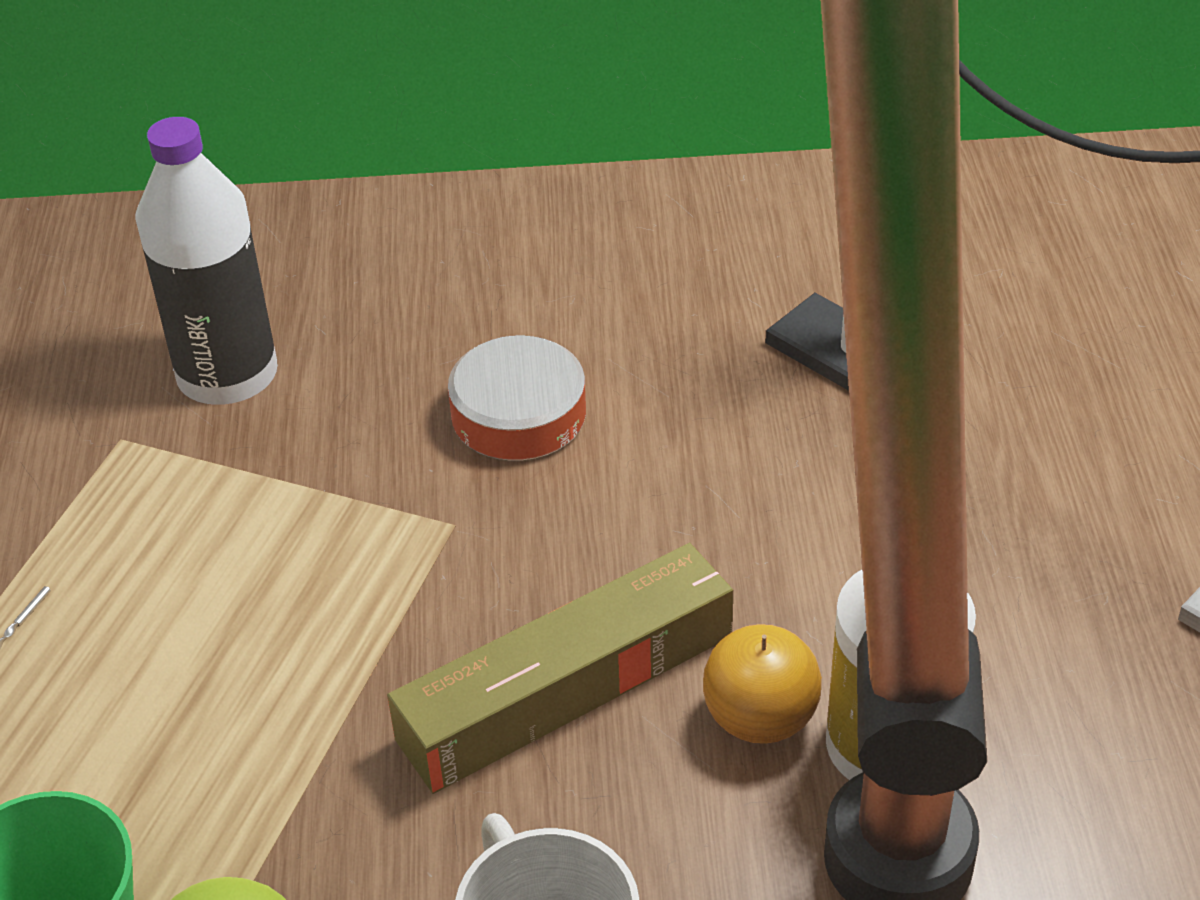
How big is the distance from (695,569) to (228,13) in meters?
1.998

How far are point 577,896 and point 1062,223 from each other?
2.148 feet

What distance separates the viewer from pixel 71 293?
1327 millimetres

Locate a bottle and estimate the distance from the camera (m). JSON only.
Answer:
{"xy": [204, 271], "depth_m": 1.167}

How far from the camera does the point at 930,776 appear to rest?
34.71 inches

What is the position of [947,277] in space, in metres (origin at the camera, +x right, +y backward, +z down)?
(0.125, -0.698, -0.062)

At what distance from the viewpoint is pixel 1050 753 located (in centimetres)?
103.2

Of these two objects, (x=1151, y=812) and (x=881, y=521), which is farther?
(x=1151, y=812)

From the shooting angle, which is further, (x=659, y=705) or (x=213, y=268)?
(x=213, y=268)

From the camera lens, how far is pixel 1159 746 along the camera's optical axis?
1033 mm

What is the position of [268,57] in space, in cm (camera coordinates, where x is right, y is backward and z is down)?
(-47.2, -276.2, -55.9)

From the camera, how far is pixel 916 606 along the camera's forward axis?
2.671 ft

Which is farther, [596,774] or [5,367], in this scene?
[5,367]

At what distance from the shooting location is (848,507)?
1163 mm

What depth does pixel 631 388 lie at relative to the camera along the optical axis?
4.077 feet

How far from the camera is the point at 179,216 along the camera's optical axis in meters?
1.146

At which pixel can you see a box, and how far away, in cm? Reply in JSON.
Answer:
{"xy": [560, 666], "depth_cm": 103.1}

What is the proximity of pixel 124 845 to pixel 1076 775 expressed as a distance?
0.487m

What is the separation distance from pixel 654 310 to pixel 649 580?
279 millimetres
